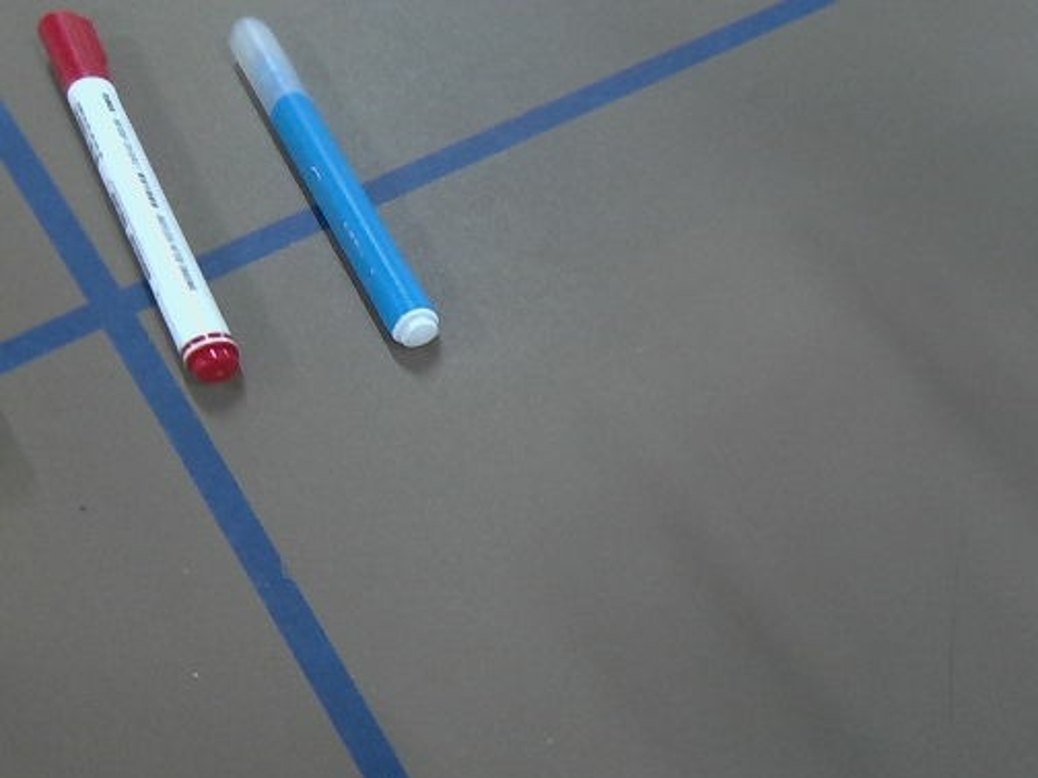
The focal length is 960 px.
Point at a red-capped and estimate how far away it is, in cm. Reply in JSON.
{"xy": [89, 52], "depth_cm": 31.4}
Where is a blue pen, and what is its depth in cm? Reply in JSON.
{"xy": [408, 317], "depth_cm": 29.5}
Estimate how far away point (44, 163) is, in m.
0.309
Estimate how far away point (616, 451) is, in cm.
30.4
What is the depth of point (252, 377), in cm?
29.4
